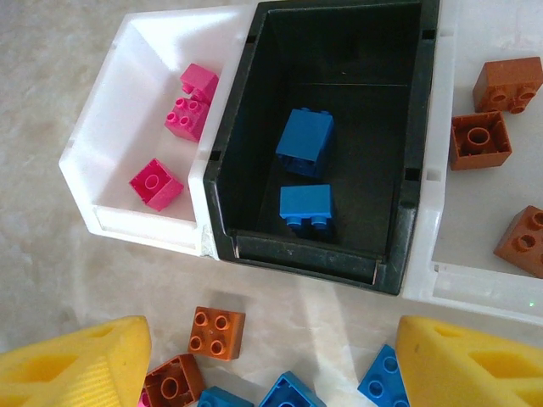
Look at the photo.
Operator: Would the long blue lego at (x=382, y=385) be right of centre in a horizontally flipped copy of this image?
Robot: no
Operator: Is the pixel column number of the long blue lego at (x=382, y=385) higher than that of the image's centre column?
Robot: yes
